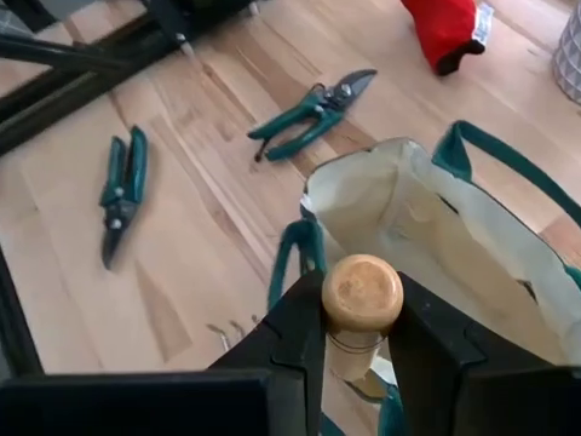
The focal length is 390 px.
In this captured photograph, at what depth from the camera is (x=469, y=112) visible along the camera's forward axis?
0.418 meters

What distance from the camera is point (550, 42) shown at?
1.418ft

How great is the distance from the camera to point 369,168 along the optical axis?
249mm

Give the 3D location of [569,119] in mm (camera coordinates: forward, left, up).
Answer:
(389, -294, 104)

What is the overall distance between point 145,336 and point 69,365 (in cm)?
7.8

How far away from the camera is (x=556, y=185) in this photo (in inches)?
14.02

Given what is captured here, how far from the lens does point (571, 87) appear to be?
38.8 cm

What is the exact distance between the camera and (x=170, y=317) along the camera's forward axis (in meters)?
0.390

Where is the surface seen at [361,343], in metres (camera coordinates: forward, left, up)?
(0.088, -0.016, -0.029)

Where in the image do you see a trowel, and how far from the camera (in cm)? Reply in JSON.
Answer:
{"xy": [362, 304], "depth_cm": 8.2}

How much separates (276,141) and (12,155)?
34.4 centimetres

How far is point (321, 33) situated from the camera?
50.9cm

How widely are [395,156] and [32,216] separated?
43.4cm

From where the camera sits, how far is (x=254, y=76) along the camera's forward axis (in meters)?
0.500

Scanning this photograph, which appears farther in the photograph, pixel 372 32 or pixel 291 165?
pixel 372 32

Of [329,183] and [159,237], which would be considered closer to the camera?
[329,183]

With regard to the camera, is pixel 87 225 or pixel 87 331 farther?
pixel 87 225

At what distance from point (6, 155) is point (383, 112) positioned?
1.557 ft
